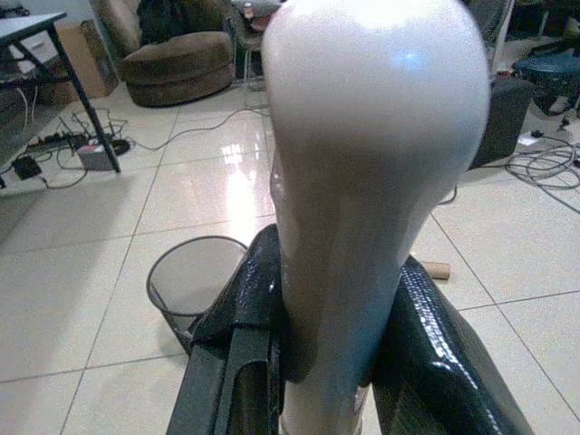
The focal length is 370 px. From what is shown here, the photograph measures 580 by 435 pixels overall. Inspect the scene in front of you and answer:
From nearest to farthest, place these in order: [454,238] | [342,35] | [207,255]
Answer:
[342,35] → [207,255] → [454,238]

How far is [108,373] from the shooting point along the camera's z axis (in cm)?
88.6

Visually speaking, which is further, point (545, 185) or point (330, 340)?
point (545, 185)

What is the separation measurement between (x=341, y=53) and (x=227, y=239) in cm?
81.5

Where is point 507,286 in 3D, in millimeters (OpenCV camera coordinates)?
(566, 180, 975)

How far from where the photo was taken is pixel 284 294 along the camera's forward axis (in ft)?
0.206

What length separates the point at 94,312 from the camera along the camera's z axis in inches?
41.17

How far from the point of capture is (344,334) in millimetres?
60

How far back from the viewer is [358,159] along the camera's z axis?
0.058 meters

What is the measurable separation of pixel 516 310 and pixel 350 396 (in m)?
1.020

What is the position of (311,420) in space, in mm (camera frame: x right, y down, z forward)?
(4, 45, 81)

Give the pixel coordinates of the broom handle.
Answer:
(362, 208)

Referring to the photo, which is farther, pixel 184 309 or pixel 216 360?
pixel 184 309

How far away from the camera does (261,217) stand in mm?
1314

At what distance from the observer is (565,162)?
54.79 inches

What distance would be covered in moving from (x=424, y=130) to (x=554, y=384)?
96.3cm

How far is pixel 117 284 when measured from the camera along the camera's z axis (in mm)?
1126

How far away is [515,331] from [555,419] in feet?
0.637
